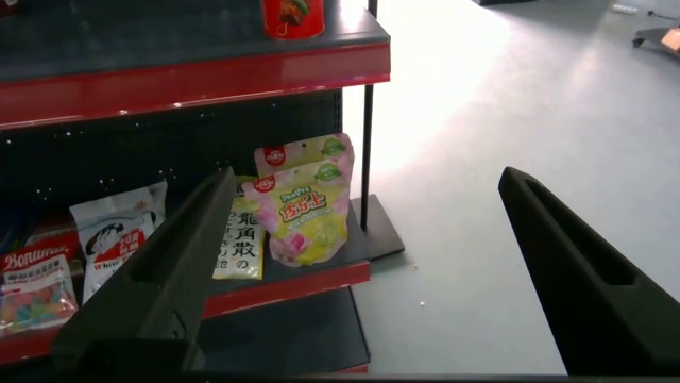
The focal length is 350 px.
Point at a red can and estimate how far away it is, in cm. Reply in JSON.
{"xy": [293, 16], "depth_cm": 34.4}
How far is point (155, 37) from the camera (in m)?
0.371
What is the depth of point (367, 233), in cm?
129.7
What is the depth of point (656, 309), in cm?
7.3
